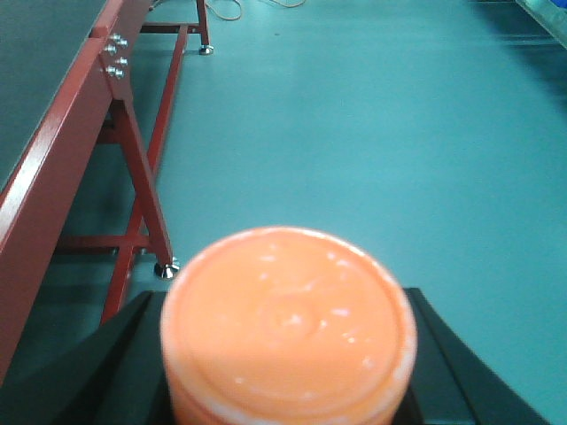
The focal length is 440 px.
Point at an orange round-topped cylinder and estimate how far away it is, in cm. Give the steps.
Pixel: (288, 329)
Endpoints: (160, 325), (415, 325)
Apparent span = 415 − 160 = 255 px
Physical span ≈ 5.4 cm
Depth = focal length × physical span / apparent span = 440 × 5.4 / 255 = 9.3 cm
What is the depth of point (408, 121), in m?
1.88
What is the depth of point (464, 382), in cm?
8.9
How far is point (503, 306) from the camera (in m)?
1.29
